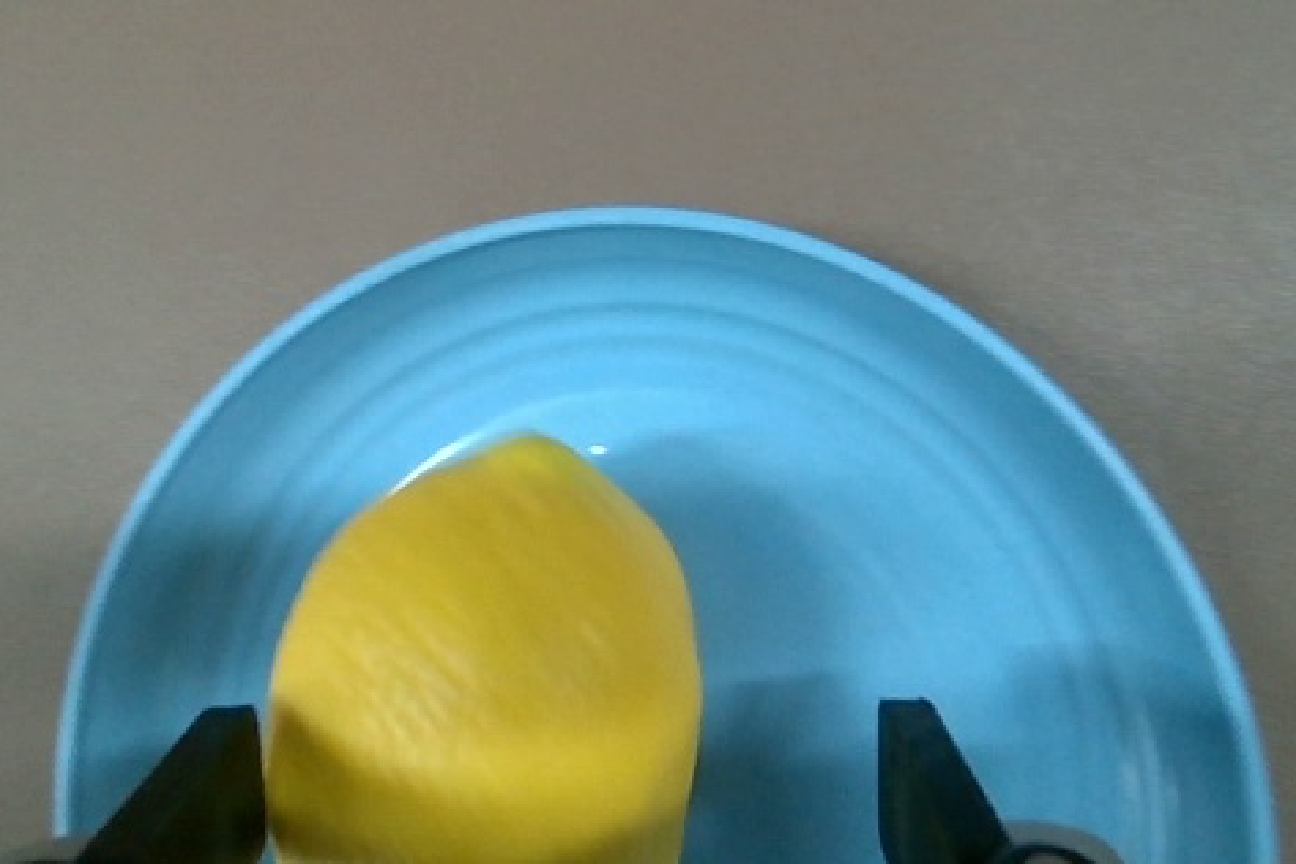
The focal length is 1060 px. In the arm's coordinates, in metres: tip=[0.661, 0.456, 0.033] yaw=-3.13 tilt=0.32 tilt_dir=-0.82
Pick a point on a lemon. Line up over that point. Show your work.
Lemon: pixel (488, 698)
Where the gripper would land: (574, 717)
Offset right in the picture ≈ -0.002 m
Offset up in the picture ≈ 0.010 m
Picture right, in the arm's axes = (cos(yaw), sin(yaw)) = (cos(-3.13), sin(-3.13)) = (-1.000, -0.012)
Picture up, in the arm's axes = (-sin(yaw), cos(yaw)) = (0.012, -1.000)
Move = offset right × picture right + offset up × picture up = -0.002 × (-1.000, -0.012) + 0.010 × (0.012, -1.000) = (0.002, -0.010) m
Goal = tip + move = (0.661, 0.456) + (0.002, -0.010) = (0.663, 0.446) m
Distance to move = √(0.002² + (-0.010)²) = 0.010 m
Lined up before the move (within 0.02 m)? 0.010 < 0.02, so yes
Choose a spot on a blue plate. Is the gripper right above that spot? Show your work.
Blue plate: pixel (914, 496)
Where the gripper would land: (574, 717)
Offset right in the picture ≈ 0.052 m
Offset up in the picture ≈ 0.033 m
Picture right, in the arm's axes = (cos(yaw), sin(yaw)) = (cos(-3.13), sin(-3.13)) = (-1.000, -0.012)
Picture up, in the arm's axes = (-sin(yaw), cos(yaw)) = (0.012, -1.000)
Move = offset right × picture right + offset up × picture up = 0.052 × (-1.000, -0.012) + 0.033 × (0.012, -1.000) = (-0.052, -0.034) m
Goal = tip + move = (0.661, 0.456) + (-0.052, -0.034) = (0.609, 0.422) m
Distance to move = √((-0.052)² + (-0.034)²) = 0.062 m
Lined up (within 0.02 m)? 0.062 ≥ 0.02, so no
